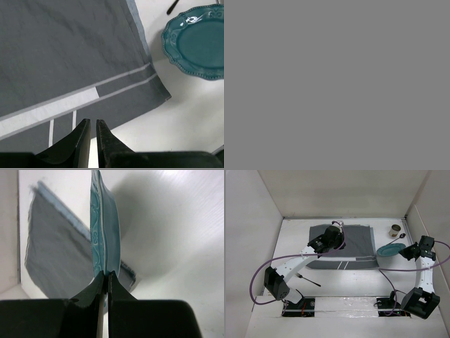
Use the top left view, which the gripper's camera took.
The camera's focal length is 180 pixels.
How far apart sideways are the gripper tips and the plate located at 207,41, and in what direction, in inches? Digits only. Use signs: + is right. +9.4
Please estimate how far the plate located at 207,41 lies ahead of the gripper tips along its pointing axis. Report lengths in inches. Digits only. 10.2
